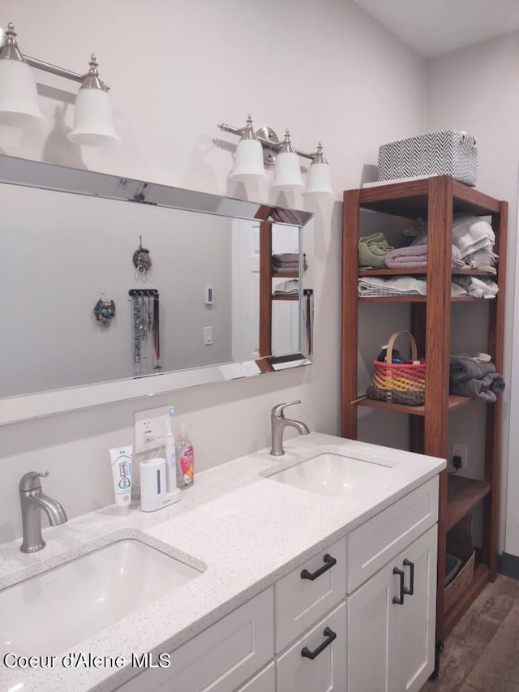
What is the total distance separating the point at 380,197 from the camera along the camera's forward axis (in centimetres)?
206

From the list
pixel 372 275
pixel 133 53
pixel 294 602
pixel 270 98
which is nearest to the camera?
pixel 294 602

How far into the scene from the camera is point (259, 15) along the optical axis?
1.74 m

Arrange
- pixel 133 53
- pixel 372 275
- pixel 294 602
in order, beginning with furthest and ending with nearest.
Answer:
pixel 372 275, pixel 133 53, pixel 294 602

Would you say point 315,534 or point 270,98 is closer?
point 315,534

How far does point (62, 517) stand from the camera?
1.06m

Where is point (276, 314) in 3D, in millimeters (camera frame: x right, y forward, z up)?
(64, 1873, 115)

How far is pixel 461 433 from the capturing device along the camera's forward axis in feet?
8.89

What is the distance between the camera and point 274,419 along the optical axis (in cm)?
179

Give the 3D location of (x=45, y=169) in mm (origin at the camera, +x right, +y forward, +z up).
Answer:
(-493, 1180, 404)

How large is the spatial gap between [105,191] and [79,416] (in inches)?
22.7

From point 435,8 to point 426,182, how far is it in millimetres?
895

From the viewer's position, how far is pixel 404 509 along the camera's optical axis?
1.56 metres

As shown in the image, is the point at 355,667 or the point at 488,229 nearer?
the point at 355,667

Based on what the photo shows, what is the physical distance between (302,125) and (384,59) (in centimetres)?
78

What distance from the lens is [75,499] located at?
131 centimetres

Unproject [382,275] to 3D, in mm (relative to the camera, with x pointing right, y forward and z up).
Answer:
(506, 2113, 290)

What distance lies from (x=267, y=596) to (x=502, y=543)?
1.99 metres

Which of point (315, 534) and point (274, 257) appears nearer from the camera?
point (315, 534)

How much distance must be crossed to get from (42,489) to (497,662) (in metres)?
1.85

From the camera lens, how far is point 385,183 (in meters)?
2.06

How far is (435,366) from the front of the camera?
193cm

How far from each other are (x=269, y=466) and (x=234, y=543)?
0.56 metres
